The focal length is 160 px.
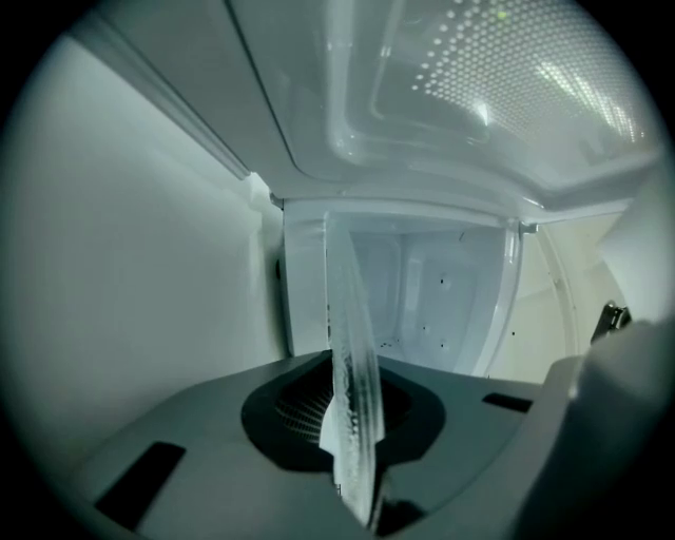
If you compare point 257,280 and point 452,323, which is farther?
point 452,323

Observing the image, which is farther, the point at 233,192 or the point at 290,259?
the point at 290,259

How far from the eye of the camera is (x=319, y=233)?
0.340 ft

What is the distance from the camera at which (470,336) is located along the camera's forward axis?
0.152 m

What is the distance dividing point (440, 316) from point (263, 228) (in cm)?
28.9

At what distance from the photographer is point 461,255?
17.8 centimetres

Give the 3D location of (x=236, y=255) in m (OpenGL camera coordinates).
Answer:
(-0.058, 0.009, -0.081)

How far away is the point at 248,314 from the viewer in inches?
3.65

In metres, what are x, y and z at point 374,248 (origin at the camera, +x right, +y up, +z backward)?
(0.082, 0.051, -0.355)

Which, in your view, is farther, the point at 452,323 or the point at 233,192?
the point at 452,323

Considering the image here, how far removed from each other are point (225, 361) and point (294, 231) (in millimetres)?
87

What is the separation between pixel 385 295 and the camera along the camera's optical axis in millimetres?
381

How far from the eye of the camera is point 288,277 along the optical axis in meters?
0.108

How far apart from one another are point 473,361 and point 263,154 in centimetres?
25.7

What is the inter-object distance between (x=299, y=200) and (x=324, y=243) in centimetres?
3.2

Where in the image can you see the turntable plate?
(345, 307)

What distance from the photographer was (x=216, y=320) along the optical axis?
64 mm

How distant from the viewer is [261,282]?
0.112 m
